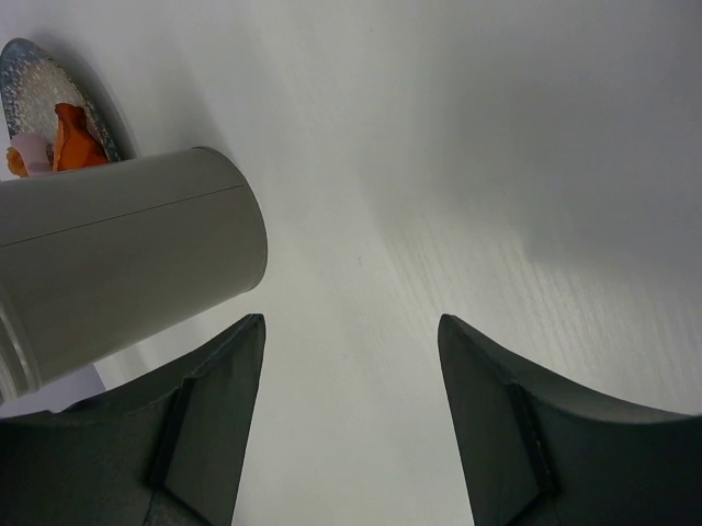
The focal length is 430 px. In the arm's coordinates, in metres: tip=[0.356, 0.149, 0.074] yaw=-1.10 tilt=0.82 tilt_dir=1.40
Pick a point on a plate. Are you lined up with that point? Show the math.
Plate: pixel (33, 77)
Where the gripper would land if lowered straight down: (445, 266)
Error right in the image ≈ -0.431 m
Error up in the image ≈ 0.083 m
Image right, in the arm's axes = (cos(yaw), sin(yaw)) = (cos(-1.10), sin(-1.10)) = (0.454, -0.891)
Image up, in the arm's axes = (-sin(yaw), cos(yaw)) = (0.891, 0.454)
Move = error right × image right + error up × image up = -0.431 × (0.454, -0.891) + 0.083 × (0.891, 0.454) = (-0.122, 0.422) m
Goal = tip + move = (0.356, 0.149) + (-0.122, 0.422) = (0.234, 0.571) m
Distance to move = √((-0.122)² + 0.422²) = 0.439 m
Lined up (within 0.02 m)? 0.439 ≥ 0.02, so no
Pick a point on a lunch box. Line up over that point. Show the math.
Lunch box: pixel (121, 252)
Where the gripper would land if lowered straight down: (445, 266)
Error right in the image ≈ -0.131 m
Error up in the image ≈ 0.000 m
Image right, in the arm's axes = (cos(yaw), sin(yaw)) = (cos(-1.10), sin(-1.10)) = (0.454, -0.891)
Image up, in the arm's axes = (-sin(yaw), cos(yaw)) = (0.891, 0.454)
Move = error right × image right + error up × image up = -0.131 × (0.454, -0.891) + 0.000 × (0.891, 0.454) = (-0.059, 0.117) m
Goal = tip + move = (0.356, 0.149) + (-0.059, 0.117) = (0.297, 0.266) m
Distance to move = √((-0.059)² + 0.117²) = 0.131 m
Lined up before moving (within 0.02 m)? 0.131 ≥ 0.02, so no
